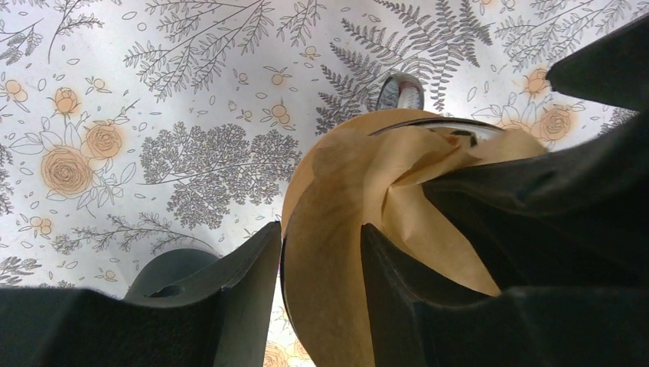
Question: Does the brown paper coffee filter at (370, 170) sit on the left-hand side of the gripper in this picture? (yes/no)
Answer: No.

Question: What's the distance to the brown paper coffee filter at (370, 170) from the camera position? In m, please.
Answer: Roughly 0.136 m.

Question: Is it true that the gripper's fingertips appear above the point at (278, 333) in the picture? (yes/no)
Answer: Yes.

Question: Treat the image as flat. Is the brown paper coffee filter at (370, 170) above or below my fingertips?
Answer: Above.

